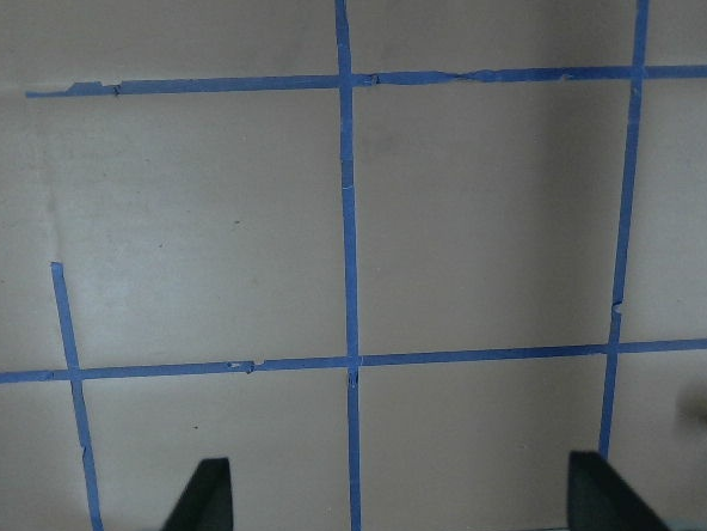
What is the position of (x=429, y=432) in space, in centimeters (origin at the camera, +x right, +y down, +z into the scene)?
(7.1, 15.6, 52.0)

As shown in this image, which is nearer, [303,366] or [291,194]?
[291,194]

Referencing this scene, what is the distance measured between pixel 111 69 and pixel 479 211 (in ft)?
1.032

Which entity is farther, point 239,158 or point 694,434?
point 694,434

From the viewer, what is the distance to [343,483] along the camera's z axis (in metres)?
0.530

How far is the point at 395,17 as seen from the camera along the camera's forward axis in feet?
1.410

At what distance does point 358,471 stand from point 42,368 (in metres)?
0.301

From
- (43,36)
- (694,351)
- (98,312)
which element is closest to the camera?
(43,36)

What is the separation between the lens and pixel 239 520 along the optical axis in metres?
0.535

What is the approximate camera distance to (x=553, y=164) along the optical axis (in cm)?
46.3

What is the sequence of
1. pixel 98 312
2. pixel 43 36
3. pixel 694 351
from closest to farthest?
1. pixel 43 36
2. pixel 98 312
3. pixel 694 351

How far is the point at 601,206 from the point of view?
18.65 inches

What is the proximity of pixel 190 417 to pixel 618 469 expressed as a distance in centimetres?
41.2

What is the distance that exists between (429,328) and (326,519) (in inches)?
8.56

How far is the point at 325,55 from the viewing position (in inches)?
17.11

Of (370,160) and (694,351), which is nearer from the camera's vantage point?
(370,160)

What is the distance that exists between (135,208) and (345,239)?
0.574 feet

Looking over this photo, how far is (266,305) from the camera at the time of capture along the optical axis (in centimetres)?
48.3

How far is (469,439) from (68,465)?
1.228 feet

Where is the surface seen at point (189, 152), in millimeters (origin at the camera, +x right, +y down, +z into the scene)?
(-132, -91, 448)

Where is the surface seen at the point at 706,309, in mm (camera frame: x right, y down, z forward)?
(320, 40, 501)

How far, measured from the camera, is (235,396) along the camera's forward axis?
1.649 feet

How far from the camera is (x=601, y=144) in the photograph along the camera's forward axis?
0.461m
